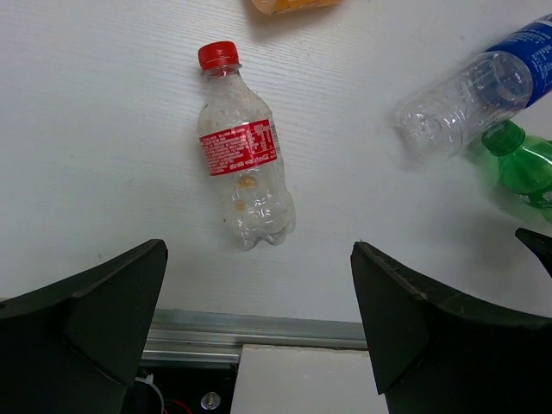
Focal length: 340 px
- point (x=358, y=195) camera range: 334 mm
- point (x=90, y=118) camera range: 274 mm
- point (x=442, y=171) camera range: 347 mm
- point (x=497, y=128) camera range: 329 mm
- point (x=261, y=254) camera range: 326 mm
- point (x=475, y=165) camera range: 353 mm
